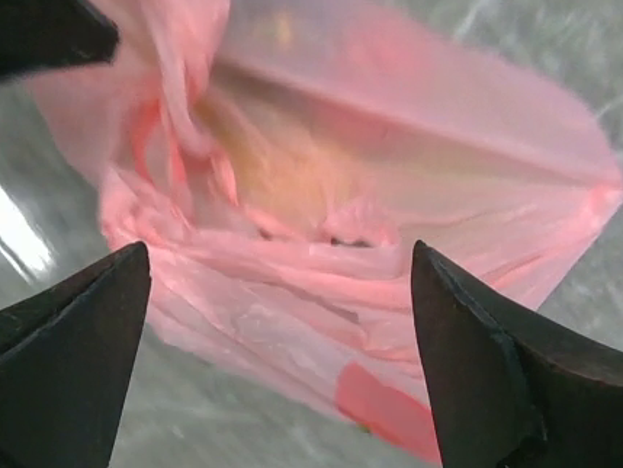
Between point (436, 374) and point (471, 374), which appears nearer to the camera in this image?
point (471, 374)

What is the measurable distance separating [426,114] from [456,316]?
0.305m

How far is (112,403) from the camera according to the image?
124 millimetres

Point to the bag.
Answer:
(372, 218)

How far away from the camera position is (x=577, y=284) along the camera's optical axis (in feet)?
1.421

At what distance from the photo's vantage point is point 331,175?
376mm

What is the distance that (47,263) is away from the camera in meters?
0.358

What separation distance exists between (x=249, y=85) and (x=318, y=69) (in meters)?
0.049

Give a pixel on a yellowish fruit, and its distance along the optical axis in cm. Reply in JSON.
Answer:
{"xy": [286, 167], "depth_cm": 36.8}

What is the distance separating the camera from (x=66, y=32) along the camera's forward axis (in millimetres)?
164

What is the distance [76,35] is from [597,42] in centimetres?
40.8

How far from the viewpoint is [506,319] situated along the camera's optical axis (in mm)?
96

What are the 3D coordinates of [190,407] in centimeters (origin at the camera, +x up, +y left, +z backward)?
(-11.2, 7.8, -37.8)

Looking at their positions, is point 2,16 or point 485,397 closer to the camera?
point 485,397

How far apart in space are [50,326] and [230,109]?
0.943 feet

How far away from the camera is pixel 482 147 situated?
1.310 feet

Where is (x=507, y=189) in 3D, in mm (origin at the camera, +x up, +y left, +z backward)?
(32, -138, -405)

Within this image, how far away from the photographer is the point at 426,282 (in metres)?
0.136

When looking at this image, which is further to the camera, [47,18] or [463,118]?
[463,118]
